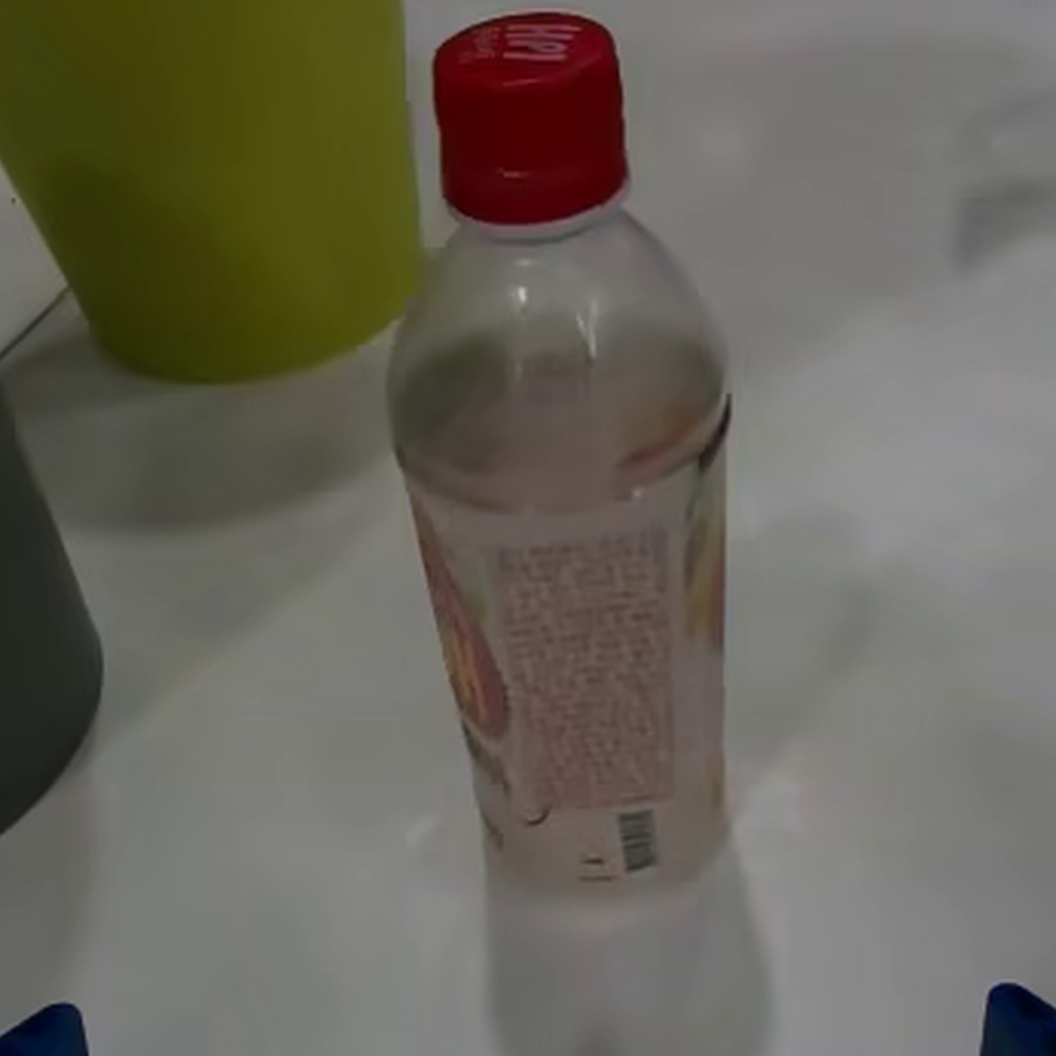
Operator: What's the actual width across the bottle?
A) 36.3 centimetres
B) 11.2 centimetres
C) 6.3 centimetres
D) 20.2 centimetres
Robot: C) 6.3 centimetres
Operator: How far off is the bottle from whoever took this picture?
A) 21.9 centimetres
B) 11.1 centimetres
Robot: A) 21.9 centimetres
